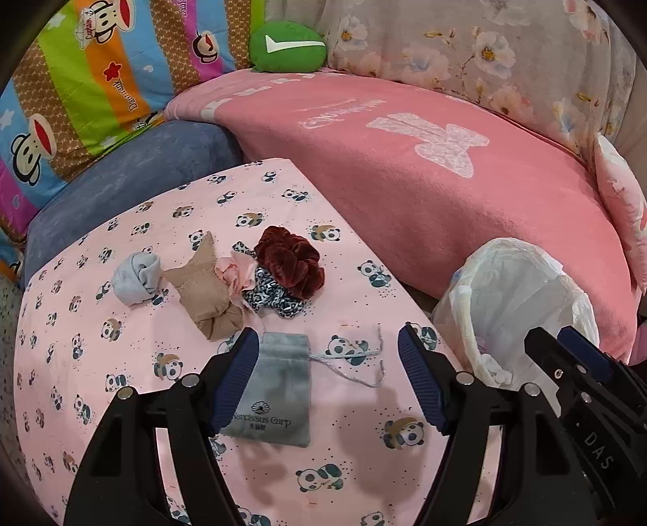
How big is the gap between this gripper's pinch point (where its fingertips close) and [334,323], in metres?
0.09

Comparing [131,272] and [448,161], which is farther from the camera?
[448,161]

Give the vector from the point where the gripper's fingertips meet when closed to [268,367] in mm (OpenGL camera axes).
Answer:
(-49, -48, -54)

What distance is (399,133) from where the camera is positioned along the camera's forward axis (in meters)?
0.39

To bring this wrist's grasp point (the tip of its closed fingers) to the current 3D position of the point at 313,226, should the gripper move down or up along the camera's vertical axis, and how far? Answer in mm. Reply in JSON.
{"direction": "up", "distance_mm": 82}

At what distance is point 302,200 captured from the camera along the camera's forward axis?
1.087 feet

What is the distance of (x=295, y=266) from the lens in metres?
0.21

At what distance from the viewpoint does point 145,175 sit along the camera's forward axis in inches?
17.58

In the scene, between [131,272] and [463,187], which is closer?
[131,272]

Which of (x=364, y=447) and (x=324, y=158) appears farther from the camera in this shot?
(x=324, y=158)

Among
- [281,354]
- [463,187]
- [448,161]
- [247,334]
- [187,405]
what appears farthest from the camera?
[448,161]

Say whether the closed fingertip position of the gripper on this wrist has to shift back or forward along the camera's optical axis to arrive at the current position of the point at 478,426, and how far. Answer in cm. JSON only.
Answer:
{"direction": "back", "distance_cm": 7.9}

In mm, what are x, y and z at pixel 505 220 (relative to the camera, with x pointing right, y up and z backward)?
(245, 62, -280)

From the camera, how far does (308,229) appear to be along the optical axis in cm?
29.6

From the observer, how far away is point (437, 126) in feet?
1.47

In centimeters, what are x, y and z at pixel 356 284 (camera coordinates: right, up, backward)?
(2.7, -1.9, -24.9)

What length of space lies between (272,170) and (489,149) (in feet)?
1.45

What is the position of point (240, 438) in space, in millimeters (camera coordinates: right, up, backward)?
(-71, -137, -153)

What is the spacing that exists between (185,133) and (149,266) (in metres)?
0.55

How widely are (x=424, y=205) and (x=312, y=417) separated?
0.32m

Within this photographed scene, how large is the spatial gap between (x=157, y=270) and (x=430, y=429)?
0.988 ft

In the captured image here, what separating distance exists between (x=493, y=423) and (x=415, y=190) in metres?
0.34

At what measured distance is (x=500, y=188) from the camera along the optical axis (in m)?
0.31

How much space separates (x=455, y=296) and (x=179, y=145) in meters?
0.68

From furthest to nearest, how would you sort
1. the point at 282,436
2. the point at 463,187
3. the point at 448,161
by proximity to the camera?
the point at 448,161 → the point at 463,187 → the point at 282,436

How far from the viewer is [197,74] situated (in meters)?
0.65

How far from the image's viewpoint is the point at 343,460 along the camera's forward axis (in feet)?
0.48
